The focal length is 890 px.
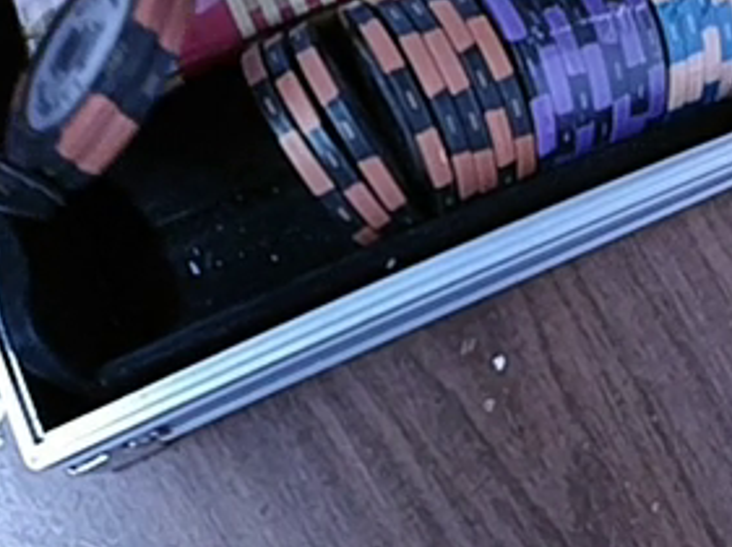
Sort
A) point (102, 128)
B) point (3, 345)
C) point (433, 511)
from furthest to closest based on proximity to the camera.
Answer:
point (433, 511) > point (3, 345) > point (102, 128)

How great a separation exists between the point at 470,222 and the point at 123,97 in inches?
2.34

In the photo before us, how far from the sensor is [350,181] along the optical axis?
0.431 ft

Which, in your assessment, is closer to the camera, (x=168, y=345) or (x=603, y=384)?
(x=168, y=345)

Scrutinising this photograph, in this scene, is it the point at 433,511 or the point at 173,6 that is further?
the point at 433,511

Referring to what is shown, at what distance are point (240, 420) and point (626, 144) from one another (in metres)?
0.09

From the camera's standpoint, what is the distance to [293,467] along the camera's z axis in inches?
6.31

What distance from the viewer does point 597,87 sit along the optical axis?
0.13 metres

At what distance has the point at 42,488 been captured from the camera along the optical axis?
0.16 metres

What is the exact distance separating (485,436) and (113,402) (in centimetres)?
6.8

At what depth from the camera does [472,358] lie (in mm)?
163

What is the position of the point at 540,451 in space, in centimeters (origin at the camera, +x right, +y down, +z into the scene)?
(3.2, 3.3, 15.8)

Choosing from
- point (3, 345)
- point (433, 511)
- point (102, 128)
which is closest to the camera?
point (102, 128)

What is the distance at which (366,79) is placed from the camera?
0.430 feet

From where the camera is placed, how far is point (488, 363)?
16.3cm

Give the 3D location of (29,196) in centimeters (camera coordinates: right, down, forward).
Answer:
(-4.5, -1.1, 11.3)

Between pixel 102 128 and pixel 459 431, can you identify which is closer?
pixel 102 128

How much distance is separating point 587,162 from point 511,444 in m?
0.05

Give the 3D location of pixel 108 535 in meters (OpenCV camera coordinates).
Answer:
(-0.050, 0.049, 0.159)

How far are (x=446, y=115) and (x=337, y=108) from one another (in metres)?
0.02

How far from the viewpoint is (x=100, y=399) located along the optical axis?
0.14 metres

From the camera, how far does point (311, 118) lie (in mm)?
129

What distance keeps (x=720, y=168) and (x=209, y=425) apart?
4.02 inches
